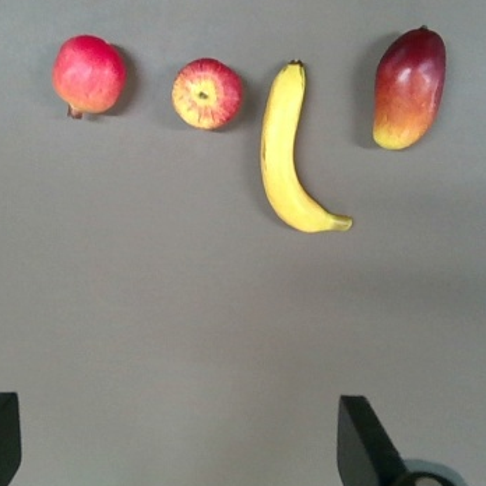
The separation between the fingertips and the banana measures 0.44 meters.
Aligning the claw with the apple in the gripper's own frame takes 0.01 meters right and 0.16 meters up.
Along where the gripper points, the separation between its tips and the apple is 0.40 meters.
